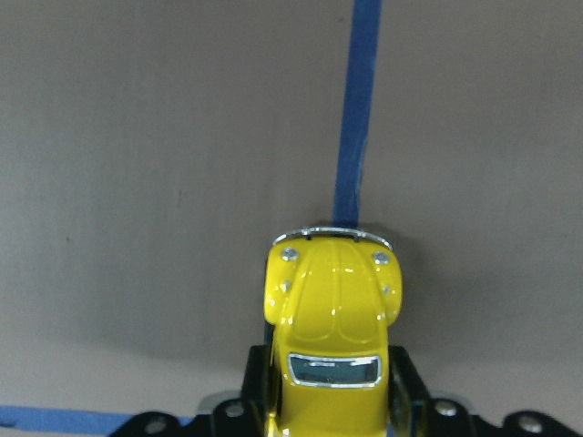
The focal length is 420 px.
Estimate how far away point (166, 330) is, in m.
0.165
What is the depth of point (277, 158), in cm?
15.7
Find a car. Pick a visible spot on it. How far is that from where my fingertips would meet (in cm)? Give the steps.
Where the fingertips would meet: at (326, 371), depth ≈ 16.0 cm
Car: at (332, 278), depth ≈ 13.8 cm
Ahead = object depth - fingertip depth = 13.8 - 16.0 = -2.2 cm
Right of the fingertips ≈ 0.0 cm
Down from the fingertips ≈ -3.8 cm
Distance = √(ahead² + right² + down²) = √((-2.2)² + 0.0² + (-3.8)²) = 4.4 cm
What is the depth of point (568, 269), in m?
0.170
